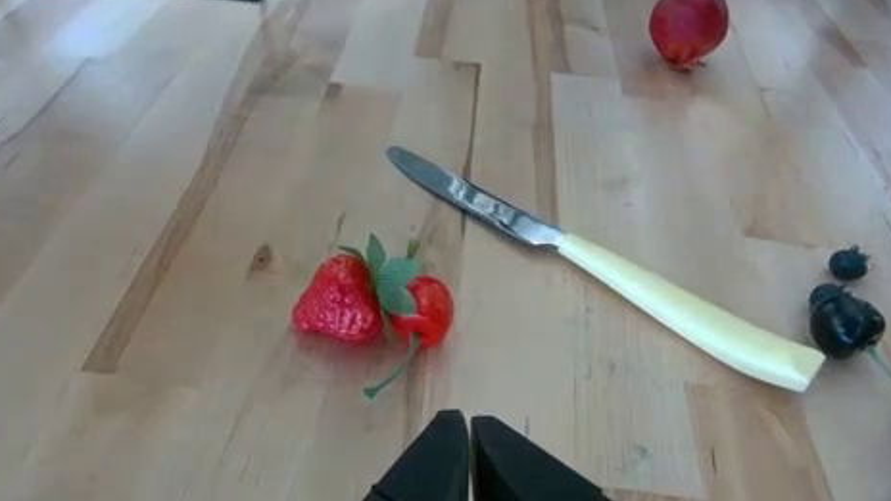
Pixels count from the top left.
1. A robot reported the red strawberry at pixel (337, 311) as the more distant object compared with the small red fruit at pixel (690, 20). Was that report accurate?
No
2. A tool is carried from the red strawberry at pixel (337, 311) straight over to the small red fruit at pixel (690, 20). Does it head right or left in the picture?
Right
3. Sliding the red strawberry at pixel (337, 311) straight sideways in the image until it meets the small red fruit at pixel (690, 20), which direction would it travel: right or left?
Right
